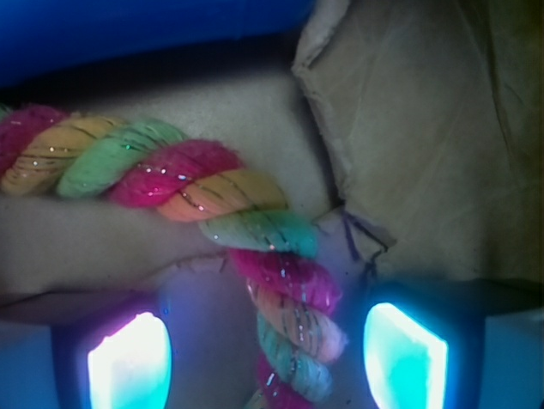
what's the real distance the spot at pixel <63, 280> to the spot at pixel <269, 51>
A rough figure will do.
9 cm
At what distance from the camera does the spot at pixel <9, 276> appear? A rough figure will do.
7 cm
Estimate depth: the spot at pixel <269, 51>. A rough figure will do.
8 cm
